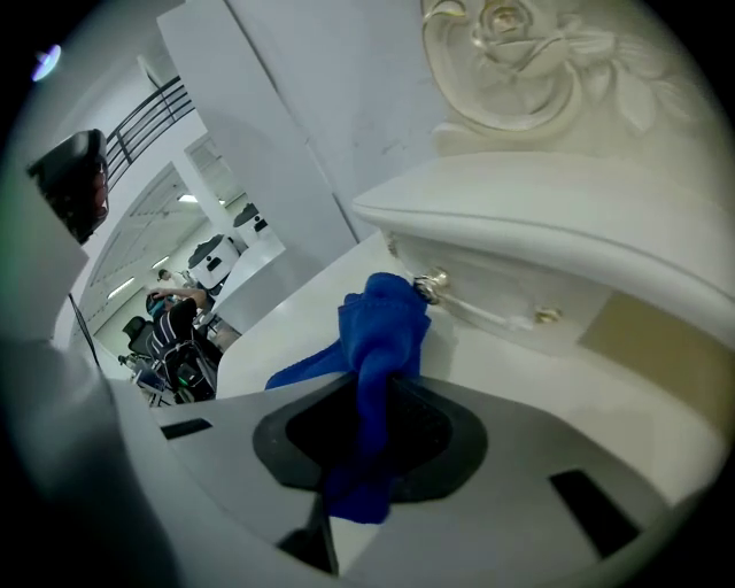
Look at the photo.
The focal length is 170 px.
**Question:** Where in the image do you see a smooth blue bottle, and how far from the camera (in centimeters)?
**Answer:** Smooth blue bottle not found

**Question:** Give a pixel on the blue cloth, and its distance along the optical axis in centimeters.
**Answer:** (385, 326), 10.1 cm

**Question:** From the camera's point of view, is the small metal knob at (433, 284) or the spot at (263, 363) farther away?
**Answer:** spot at (263, 363)

